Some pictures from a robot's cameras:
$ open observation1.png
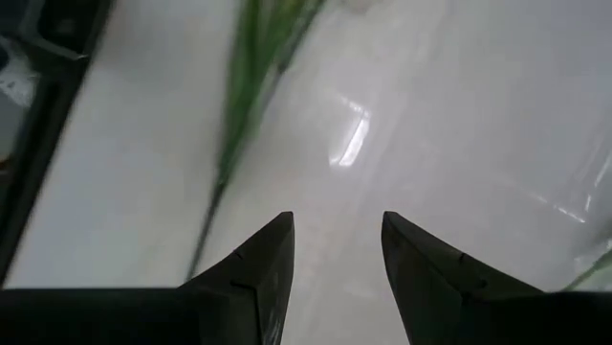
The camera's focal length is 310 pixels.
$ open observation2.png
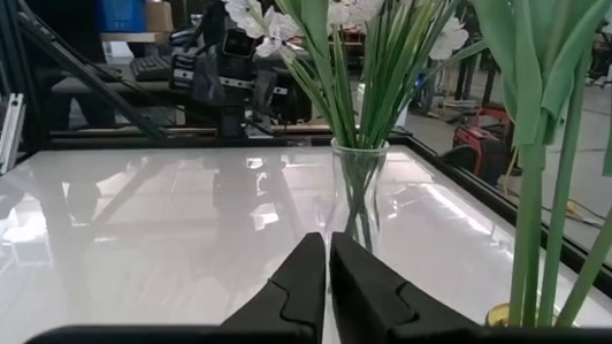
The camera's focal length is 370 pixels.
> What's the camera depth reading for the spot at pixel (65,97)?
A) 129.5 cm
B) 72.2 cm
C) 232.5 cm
B
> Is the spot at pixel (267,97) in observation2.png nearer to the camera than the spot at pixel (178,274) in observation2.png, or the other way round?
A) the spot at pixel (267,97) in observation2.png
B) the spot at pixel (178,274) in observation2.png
B
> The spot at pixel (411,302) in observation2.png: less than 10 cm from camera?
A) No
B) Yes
B
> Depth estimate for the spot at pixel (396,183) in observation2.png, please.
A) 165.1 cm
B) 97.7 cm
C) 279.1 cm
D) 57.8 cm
D
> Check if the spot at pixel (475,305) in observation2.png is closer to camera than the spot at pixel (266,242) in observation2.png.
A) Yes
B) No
A
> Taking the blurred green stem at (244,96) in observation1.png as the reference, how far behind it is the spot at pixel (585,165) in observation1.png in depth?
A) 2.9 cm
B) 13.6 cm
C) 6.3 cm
C
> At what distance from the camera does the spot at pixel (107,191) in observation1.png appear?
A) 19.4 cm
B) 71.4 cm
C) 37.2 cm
A
